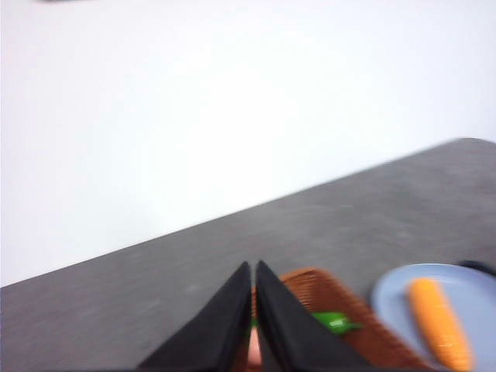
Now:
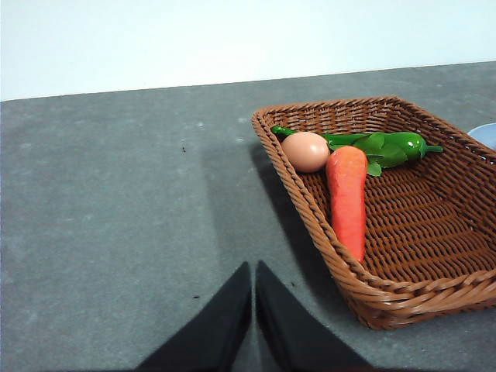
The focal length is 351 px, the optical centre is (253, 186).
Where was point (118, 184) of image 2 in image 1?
out of view
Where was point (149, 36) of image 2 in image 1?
[90, 218]
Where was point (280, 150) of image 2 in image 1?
out of view
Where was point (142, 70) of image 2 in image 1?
[87, 246]
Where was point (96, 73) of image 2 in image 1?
[41, 260]
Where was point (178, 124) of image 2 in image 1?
[133, 309]
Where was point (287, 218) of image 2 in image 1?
out of view
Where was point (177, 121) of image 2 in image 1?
[131, 304]
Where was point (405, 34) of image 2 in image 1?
[312, 162]
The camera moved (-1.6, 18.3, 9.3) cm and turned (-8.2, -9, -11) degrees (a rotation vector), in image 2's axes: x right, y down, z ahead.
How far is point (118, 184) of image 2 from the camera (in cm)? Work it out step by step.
Same point in image 1: out of view, so can't triangulate
Depth by eye ~ 40.1 cm
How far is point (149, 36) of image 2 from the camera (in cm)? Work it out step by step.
Same point in image 1: (90, 218)
Lens distortion: small
Without the rotation = (90, 218) rotated by (8.2, 9, 11) degrees = (154, 143)
Disparity in y = 143 - 36 = 107 px
Pixels from centre = 143 - 186 = -43 px
Depth = (focal length * move down - pixels from centre * move ahead) / disparity = (351 * 18.3 - (-43) * 9.3) / 107 = (6423.3 - (-399.9)) / 107 = 6823.2 / 107 = 63.8 cm
